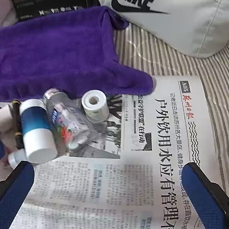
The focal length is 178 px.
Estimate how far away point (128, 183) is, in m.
0.17
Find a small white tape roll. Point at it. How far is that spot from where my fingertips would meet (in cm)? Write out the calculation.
Where the fingertips would meet: at (109, 161), depth ~ 12.9 cm
Small white tape roll: at (94, 104), depth ~ 21.4 cm
Ahead = object depth - fingertip depth = 21.4 - 12.9 = 8.5 cm
Right of the fingertips ~ -1.8 cm
Down from the fingertips ~ -4.7 cm
Total distance = sqrt(ahead**2 + right**2 + down**2) = sqrt(8.5**2 + (-1.8)**2 + (-4.7)**2) = 9.9 cm
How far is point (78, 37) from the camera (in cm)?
32.5
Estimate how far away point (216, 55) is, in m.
0.28
